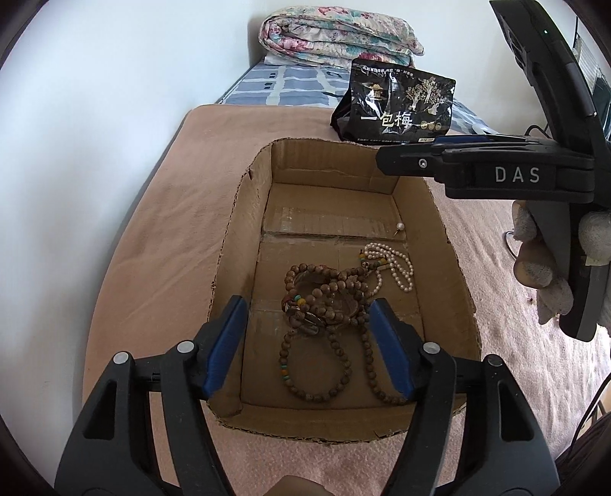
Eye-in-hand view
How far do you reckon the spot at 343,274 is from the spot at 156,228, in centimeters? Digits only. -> 21.2
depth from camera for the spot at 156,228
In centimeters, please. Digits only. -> 23.3
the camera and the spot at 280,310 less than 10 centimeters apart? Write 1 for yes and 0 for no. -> 0
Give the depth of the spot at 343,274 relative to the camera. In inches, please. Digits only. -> 7.0
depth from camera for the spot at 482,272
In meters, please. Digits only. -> 0.229
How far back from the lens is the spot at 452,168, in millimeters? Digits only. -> 84
